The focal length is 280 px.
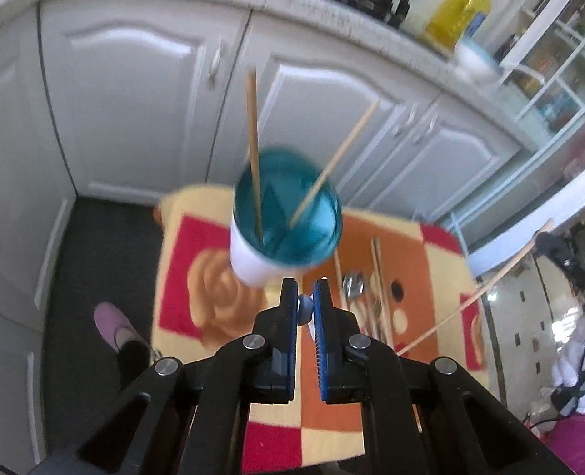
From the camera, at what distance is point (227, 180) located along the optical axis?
0.75 metres

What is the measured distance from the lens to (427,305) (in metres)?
0.45

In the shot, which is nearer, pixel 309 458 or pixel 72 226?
pixel 309 458

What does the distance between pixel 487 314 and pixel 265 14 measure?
166.6 cm

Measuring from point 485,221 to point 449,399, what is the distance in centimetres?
118.7

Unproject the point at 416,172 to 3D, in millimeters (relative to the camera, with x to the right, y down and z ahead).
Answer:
(371, -192, 768)

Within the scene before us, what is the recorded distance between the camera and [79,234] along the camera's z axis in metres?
0.72

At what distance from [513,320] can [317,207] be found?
181.1 centimetres

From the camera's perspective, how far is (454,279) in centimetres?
50.5

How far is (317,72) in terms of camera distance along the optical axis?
1.566 ft

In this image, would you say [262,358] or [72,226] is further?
[72,226]

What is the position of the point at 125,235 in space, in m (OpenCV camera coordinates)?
(-0.542, 0.000, 0.793)

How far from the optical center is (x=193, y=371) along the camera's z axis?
71mm

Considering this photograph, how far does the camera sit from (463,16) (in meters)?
0.60

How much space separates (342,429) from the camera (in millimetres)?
299

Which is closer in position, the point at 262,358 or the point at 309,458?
the point at 262,358

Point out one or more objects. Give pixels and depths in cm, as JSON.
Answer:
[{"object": "teal-lined white cup", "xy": [284, 220], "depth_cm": 33.8}]

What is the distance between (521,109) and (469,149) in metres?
0.37
